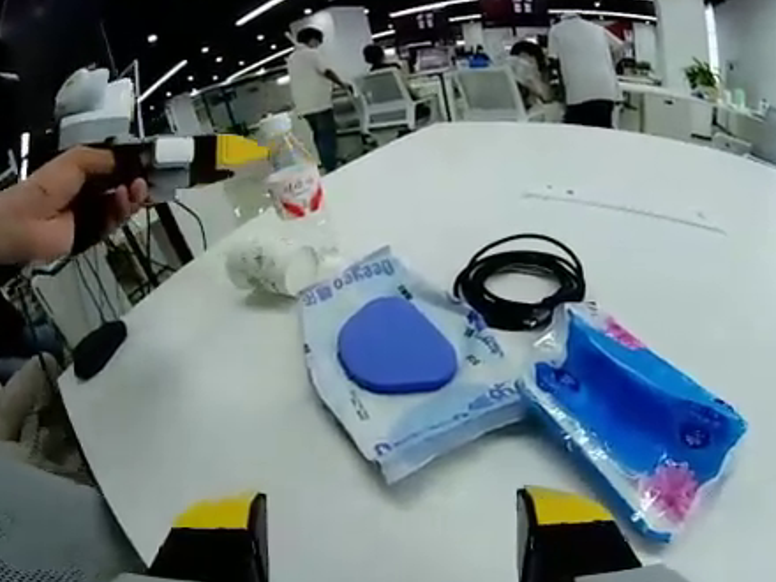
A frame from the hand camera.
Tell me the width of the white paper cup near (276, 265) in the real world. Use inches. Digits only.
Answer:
2.1
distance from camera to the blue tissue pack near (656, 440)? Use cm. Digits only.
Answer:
15.4
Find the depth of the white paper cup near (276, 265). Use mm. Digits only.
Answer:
338
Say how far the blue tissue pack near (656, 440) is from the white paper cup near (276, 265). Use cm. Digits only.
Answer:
33.3
